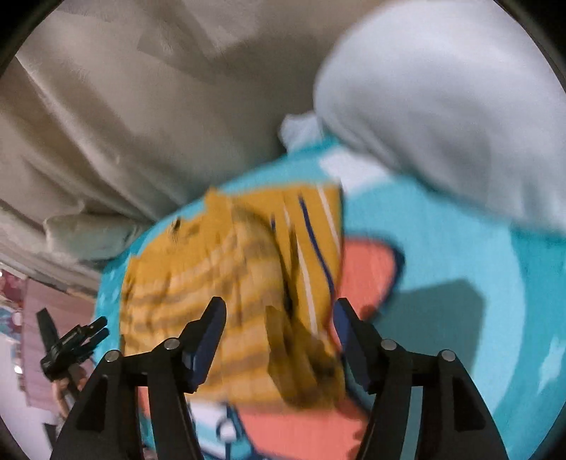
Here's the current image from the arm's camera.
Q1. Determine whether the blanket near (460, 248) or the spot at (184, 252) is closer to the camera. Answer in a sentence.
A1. Between the blanket near (460, 248) and the spot at (184, 252), the lens is nearest to the blanket near (460, 248).

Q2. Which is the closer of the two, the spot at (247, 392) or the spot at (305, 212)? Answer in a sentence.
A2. Looking at the spot at (247, 392) and the spot at (305, 212), the camera sits closer to the spot at (247, 392).

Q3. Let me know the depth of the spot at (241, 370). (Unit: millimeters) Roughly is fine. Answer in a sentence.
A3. The camera depth at the spot at (241, 370) is 147 millimetres.

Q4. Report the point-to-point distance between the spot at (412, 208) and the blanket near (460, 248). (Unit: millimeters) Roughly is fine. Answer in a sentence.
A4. The estimated distance from the blanket near (460, 248) to the spot at (412, 208) is 56 millimetres.

